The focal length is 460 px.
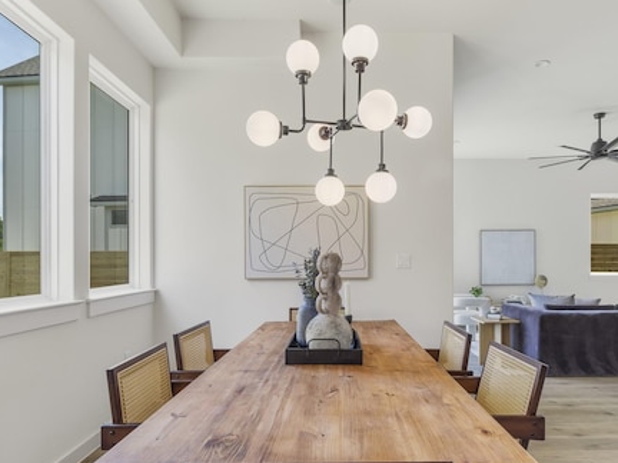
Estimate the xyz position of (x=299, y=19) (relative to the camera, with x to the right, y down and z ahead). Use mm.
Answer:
(-60, -1490, 3343)

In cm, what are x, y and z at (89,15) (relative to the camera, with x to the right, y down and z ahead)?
(-125, -123, 277)

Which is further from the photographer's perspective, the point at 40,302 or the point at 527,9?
the point at 527,9

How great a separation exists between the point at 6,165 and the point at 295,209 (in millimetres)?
1838

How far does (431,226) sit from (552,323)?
73.1 inches

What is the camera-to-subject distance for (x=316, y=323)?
186 cm

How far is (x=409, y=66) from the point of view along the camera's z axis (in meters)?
3.50

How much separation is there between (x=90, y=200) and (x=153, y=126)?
0.92 metres

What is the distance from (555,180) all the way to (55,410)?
7.61 m

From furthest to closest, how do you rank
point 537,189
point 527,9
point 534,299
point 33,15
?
point 537,189 > point 534,299 > point 527,9 > point 33,15

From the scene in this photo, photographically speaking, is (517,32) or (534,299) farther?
(534,299)

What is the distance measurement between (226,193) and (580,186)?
6380 mm

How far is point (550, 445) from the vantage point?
2.67 metres

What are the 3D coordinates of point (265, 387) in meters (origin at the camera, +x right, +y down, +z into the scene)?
(-0.14, 0.51, 1.48)

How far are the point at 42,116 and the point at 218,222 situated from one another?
1.38 meters

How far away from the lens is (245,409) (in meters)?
1.28

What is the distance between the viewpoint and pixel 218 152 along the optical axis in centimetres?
361

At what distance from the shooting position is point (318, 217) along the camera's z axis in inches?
138

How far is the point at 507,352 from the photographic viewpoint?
1686 mm

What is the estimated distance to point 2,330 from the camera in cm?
197

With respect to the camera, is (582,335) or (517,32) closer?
(517,32)

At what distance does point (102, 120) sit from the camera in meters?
3.18

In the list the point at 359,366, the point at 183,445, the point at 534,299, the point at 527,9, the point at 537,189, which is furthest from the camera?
the point at 537,189
